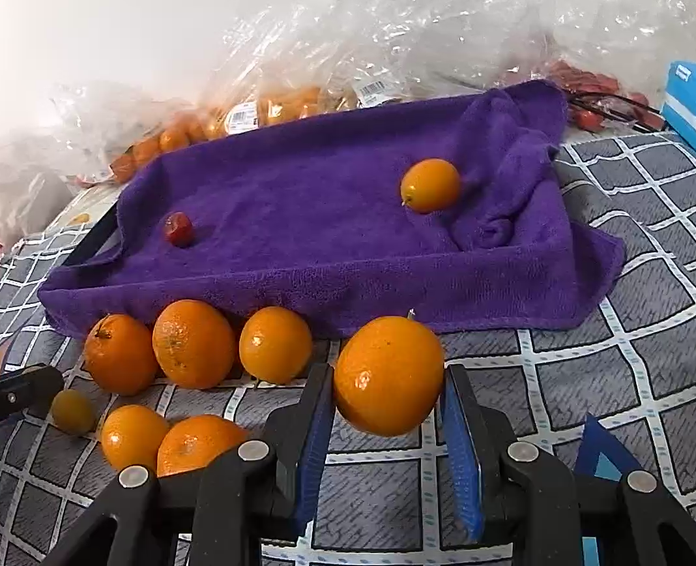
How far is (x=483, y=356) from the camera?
157mm

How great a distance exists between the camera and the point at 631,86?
29.0 centimetres

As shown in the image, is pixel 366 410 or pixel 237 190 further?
pixel 237 190

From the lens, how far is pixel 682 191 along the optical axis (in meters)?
0.184

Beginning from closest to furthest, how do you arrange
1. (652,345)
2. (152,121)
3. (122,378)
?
1. (652,345)
2. (122,378)
3. (152,121)

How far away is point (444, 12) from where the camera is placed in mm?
283

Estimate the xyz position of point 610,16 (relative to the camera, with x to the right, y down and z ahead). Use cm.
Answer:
(27.5, -28.9, 29.2)

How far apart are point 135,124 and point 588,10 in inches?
21.99

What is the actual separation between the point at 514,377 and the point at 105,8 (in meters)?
0.692

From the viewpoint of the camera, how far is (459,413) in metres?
0.092

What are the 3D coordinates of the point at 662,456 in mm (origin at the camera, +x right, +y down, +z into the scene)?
(107, 62, 98)

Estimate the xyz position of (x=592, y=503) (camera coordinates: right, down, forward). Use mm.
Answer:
(47, 44, 60)

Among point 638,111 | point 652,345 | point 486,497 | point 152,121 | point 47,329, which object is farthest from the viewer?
point 152,121

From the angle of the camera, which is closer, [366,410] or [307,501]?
[307,501]

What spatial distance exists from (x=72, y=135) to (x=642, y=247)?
1.726 ft

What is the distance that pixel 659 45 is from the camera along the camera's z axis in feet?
0.882

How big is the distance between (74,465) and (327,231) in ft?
0.662

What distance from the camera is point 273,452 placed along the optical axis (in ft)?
0.258

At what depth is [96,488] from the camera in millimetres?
144

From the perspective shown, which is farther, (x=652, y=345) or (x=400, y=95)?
(x=400, y=95)

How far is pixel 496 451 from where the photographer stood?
2.99 inches

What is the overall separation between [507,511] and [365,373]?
0.053 meters

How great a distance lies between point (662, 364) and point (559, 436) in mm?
52
